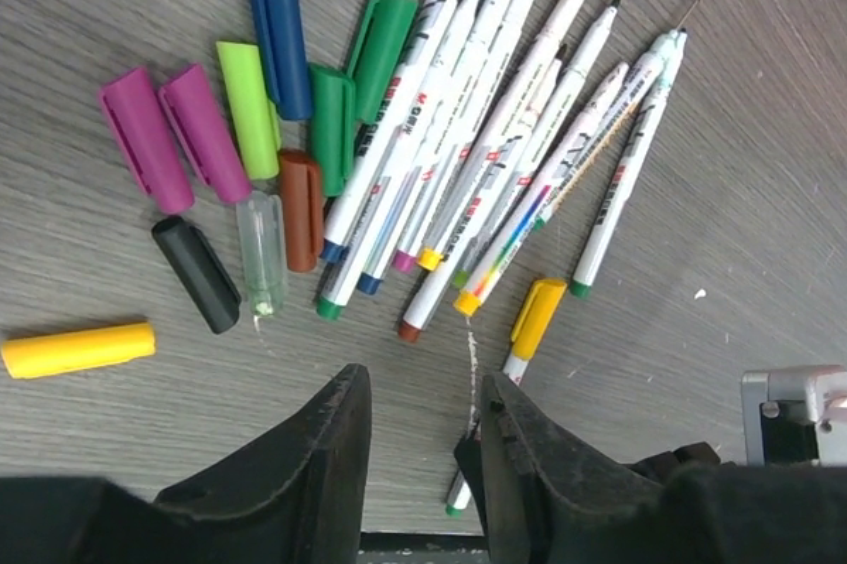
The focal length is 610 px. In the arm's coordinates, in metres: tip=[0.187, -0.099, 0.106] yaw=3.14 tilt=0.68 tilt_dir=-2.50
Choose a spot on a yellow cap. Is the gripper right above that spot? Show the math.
Yellow cap: pixel (47, 355)
Spot straight below the gripper: (291, 258)
Offset right in the image ≈ -0.079 m
Offset up in the image ≈ -0.014 m
Image right, in the arm's axes = (cos(yaw), sin(yaw)) = (cos(3.14), sin(3.14)) = (-1.000, 0.002)
Image up, in the arm's axes = (-sin(yaw), cos(yaw)) = (-0.002, -1.000)
Move = offset right × image right + offset up × image up = -0.079 × (-1.000, 0.002) + (-0.014) × (-0.002, -1.000) = (0.079, 0.014) m
New position = tip + move = (0.187, -0.099) + (0.079, 0.014) = (0.266, -0.085) m
Length of the move = √(0.079² + 0.014²) = 0.080 m
Lined up (within 0.02 m)? 0.080 ≥ 0.02, so no
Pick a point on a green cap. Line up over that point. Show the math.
Green cap: pixel (389, 16)
Spot straight below the gripper: (291, 258)
Offset right in the image ≈ 0.039 m
Offset up in the image ≈ 0.076 m
Image right, in the arm's axes = (cos(yaw), sin(yaw)) = (cos(3.14), sin(3.14)) = (-1.000, 0.002)
Image up, in the arm's axes = (-sin(yaw), cos(yaw)) = (-0.002, -1.000)
Move = offset right × image right + offset up × image up = 0.039 × (-1.000, 0.002) + 0.076 × (-0.002, -1.000) = (-0.039, -0.076) m
New position = tip + move = (0.187, -0.099) + (-0.039, -0.076) = (0.148, -0.175) m
Length of the move = √((-0.039)² + (-0.076)²) = 0.085 m
Lined up before moving (within 0.02 m)? 0.085 ≥ 0.02, so no
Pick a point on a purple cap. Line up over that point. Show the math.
Purple cap: pixel (188, 101)
Spot straight below the gripper: (291, 258)
Offset right in the image ≈ -0.026 m
Offset up in the image ≈ 0.056 m
Image right, in the arm's axes = (cos(yaw), sin(yaw)) = (cos(3.14), sin(3.14)) = (-1.000, 0.002)
Image up, in the arm's axes = (-sin(yaw), cos(yaw)) = (-0.002, -1.000)
Move = offset right × image right + offset up × image up = -0.026 × (-1.000, 0.002) + 0.056 × (-0.002, -1.000) = (0.026, -0.056) m
New position = tip + move = (0.187, -0.099) + (0.026, -0.056) = (0.213, -0.155) m
Length of the move = √(0.026² + (-0.056)²) = 0.062 m
Lined up before moving (within 0.02 m)? 0.062 ≥ 0.02, so no
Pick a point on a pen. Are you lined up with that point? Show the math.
Pen: pixel (651, 112)
Spot straight below the gripper: (291, 258)
Offset right in the image ≈ 0.178 m
Offset up in the image ≈ 0.032 m
Image right, in the arm's axes = (cos(yaw), sin(yaw)) = (cos(3.14), sin(3.14)) = (-1.000, 0.002)
Image up, in the arm's axes = (-sin(yaw), cos(yaw)) = (-0.002, -1.000)
Move = offset right × image right + offset up × image up = 0.178 × (-1.000, 0.002) + 0.032 × (-0.002, -1.000) = (-0.178, -0.032) m
New position = tip + move = (0.187, -0.099) + (-0.178, -0.032) = (0.009, -0.131) m
Length of the move = √((-0.178)² + (-0.032)²) = 0.181 m
Lined up (within 0.02 m)? 0.181 ≥ 0.02, so no
